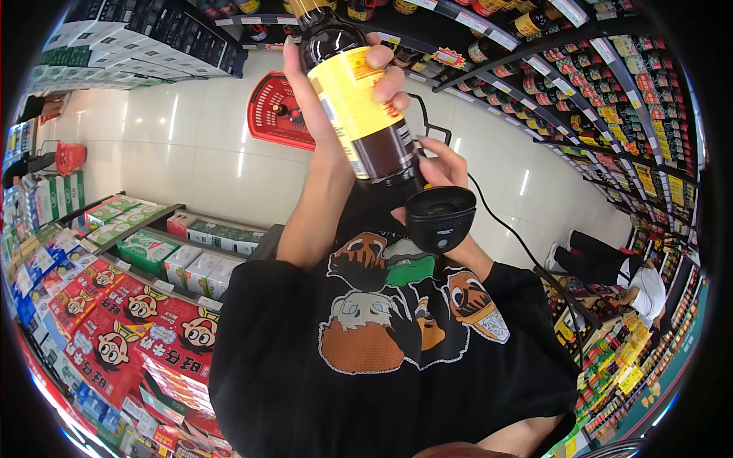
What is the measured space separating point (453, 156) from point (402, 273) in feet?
0.53

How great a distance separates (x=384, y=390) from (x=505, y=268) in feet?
1.01

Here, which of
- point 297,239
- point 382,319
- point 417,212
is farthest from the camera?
point 297,239

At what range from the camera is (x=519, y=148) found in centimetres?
122.2

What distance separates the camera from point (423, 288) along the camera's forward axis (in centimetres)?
26.0

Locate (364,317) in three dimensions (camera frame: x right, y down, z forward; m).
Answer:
(0.007, 0.102, 0.239)

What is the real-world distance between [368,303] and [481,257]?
0.680ft

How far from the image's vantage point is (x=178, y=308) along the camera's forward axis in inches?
21.60

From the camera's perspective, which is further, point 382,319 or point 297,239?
point 297,239

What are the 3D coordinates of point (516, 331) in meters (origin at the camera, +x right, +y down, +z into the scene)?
(0.195, 0.134, 0.216)

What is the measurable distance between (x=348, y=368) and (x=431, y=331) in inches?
3.61

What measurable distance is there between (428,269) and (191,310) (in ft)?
2.33

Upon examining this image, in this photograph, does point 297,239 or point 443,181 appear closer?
point 443,181

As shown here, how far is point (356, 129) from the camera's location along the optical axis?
7.34 inches

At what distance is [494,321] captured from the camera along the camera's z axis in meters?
0.22

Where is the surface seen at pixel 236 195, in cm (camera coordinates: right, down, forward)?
(-84.8, -18.9, 146.8)

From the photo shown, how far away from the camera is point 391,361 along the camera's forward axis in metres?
0.19

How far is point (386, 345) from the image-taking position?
0.20 meters

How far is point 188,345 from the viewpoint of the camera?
1.494 feet

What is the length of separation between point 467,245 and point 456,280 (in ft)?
0.26

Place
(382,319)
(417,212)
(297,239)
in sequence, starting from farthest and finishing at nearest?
(297,239), (382,319), (417,212)

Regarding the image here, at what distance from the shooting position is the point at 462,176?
0.761 feet
